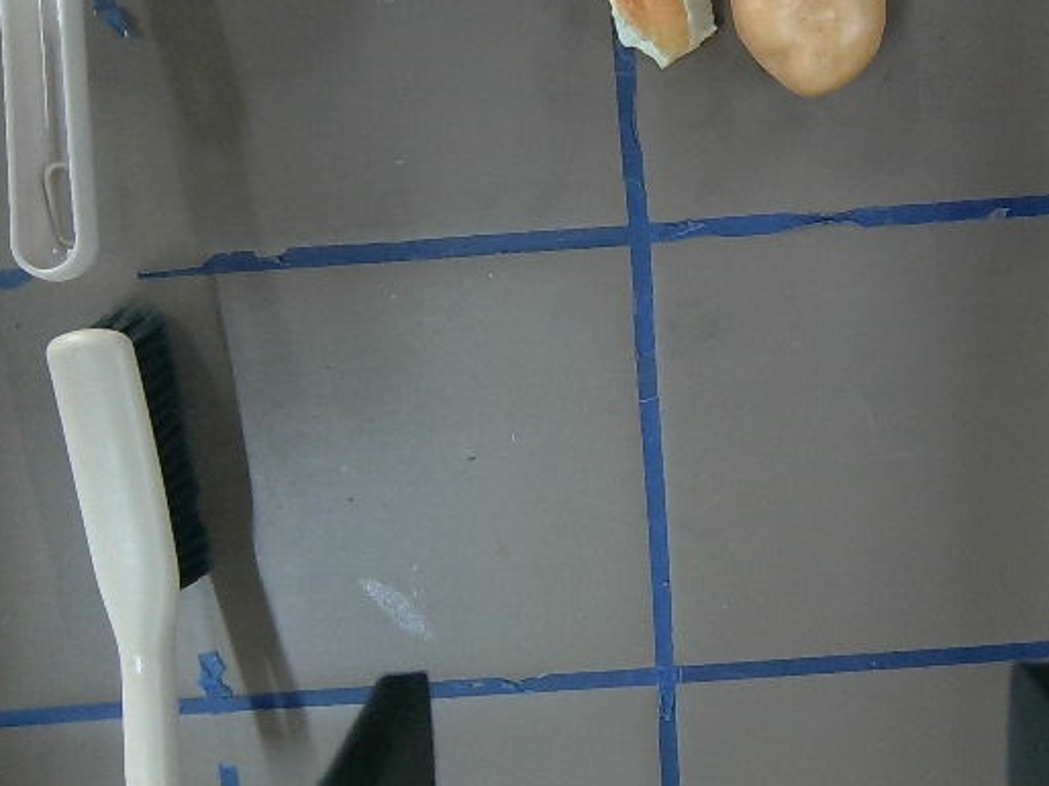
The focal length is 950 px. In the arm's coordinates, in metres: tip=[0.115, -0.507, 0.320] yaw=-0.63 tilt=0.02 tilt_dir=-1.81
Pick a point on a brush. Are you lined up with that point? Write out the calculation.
Brush: pixel (111, 368)
Going straight down, the gripper lands at: (664, 380)
Gap right in the image ≈ -0.248 m
Gap up in the image ≈ 0.021 m
Image right, in the arm's axes = (cos(yaw), sin(yaw)) = (cos(-0.63), sin(-0.63)) = (0.808, -0.589)
Image up, in the arm's axes = (-sin(yaw), cos(yaw)) = (0.589, 0.808)
Move = gap right × image right + gap up × image up = -0.248 × (0.808, -0.589) + 0.021 × (0.589, 0.808) = (-0.188, 0.163) m
Target = tip + move = (0.115, -0.507) + (-0.188, 0.163) = (-0.073, -0.344) m
Distance to move = √((-0.188)² + 0.163²) = 0.249 m
Lined up (within 0.02 m)? 0.249 ≥ 0.02, so no
